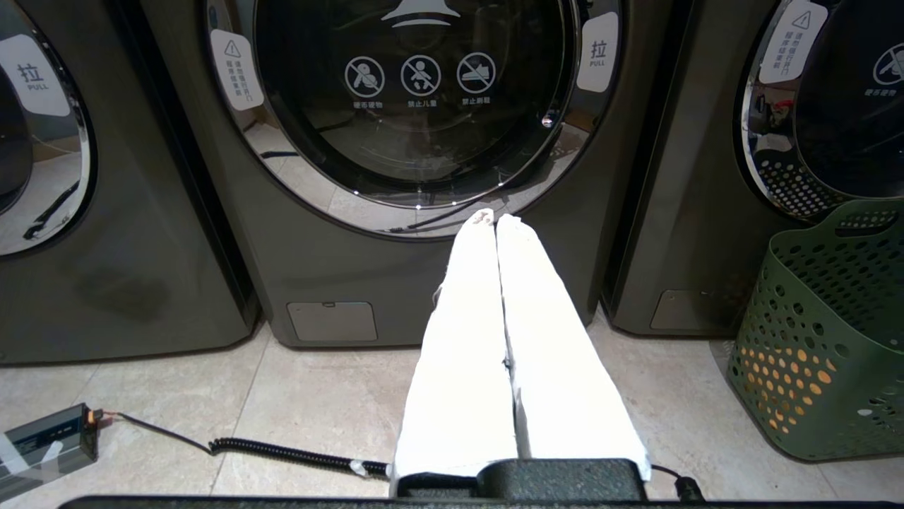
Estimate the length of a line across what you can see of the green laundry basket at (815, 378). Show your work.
Actual size ≈ 37.3 cm
Opposite edges: (815, 227), (815, 460)
Size in the image = 460 - 227 = 233 px
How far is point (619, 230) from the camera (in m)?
0.877
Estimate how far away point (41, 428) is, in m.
0.769
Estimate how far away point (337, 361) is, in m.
0.930
